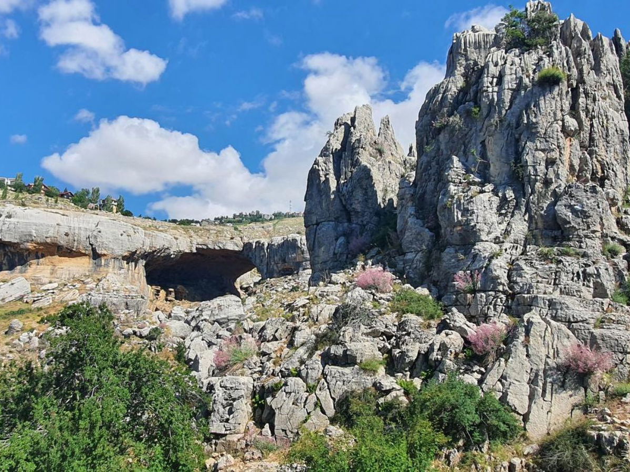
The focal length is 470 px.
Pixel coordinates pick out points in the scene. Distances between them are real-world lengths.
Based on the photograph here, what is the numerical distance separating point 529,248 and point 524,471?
10674mm

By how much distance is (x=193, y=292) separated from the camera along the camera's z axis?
1974 inches

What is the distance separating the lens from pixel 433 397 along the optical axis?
1467 centimetres

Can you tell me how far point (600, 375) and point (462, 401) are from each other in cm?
468

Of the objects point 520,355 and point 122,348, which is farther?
point 122,348

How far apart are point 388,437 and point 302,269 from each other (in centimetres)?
3197

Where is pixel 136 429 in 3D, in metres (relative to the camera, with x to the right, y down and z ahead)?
(-5.49, 5.95, 14.03)

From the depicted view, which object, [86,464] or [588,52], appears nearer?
[86,464]

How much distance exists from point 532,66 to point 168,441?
25.1m

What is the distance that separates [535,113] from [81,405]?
23.3 m

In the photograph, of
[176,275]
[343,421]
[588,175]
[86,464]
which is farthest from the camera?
[176,275]

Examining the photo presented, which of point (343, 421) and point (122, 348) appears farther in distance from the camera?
point (122, 348)

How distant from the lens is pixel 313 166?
131ft

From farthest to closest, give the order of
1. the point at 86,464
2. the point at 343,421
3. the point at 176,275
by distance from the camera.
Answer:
1. the point at 176,275
2. the point at 343,421
3. the point at 86,464

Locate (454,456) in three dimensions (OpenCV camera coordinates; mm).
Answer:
(4082, 6492, 14064)

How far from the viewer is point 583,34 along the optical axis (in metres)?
28.7

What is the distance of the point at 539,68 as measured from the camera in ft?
83.2

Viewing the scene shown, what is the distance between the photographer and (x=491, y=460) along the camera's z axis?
45.3 ft

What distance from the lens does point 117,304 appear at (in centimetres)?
3001

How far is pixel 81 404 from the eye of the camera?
524 inches

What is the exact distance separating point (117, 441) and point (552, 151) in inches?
865

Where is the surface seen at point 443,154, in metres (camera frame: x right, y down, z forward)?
(7.61, -4.82, 28.35)

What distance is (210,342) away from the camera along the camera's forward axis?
22.2 meters
